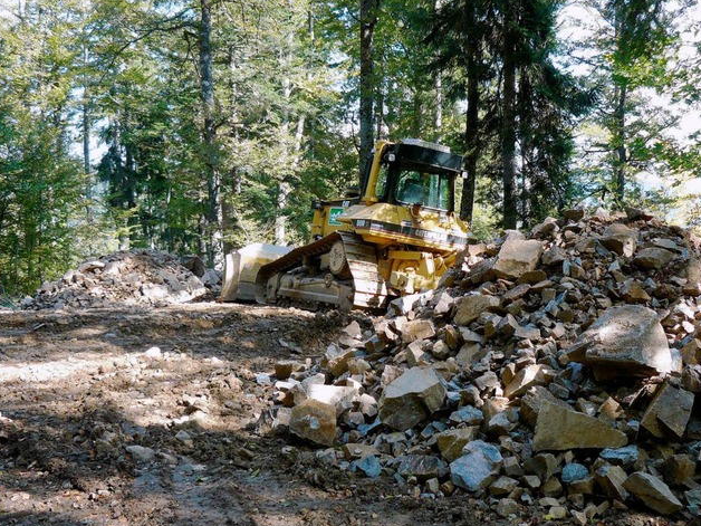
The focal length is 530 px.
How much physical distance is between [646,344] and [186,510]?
9.95 feet

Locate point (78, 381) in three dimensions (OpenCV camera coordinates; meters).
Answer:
(-2.64, 1.15, 5.14)

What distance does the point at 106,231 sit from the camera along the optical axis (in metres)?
19.9

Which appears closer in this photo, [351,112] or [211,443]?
[211,443]

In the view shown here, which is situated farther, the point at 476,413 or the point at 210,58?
the point at 210,58

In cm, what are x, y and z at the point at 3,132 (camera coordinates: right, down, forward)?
(-875, -330, 1334)

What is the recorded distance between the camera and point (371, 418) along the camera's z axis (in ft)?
13.8

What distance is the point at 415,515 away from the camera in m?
3.00

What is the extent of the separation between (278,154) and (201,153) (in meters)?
2.98

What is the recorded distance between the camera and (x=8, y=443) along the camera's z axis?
3.66 m

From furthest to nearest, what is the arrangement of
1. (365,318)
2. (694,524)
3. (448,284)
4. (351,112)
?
(351,112), (365,318), (448,284), (694,524)

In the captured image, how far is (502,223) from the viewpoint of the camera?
41.5 feet

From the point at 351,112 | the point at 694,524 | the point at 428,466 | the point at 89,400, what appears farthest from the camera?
the point at 351,112

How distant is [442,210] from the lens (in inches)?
367

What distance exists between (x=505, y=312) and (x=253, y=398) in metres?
2.47

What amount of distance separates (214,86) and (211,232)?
22.2ft

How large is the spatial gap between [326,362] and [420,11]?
419 inches

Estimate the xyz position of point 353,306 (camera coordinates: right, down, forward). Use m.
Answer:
(0.04, 0.70, 8.55)

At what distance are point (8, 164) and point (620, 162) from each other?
17853mm

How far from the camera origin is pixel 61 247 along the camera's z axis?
1698 centimetres

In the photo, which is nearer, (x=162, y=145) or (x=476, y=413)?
(x=476, y=413)

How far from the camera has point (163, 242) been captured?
3251cm

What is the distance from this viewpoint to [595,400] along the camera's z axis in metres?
3.60
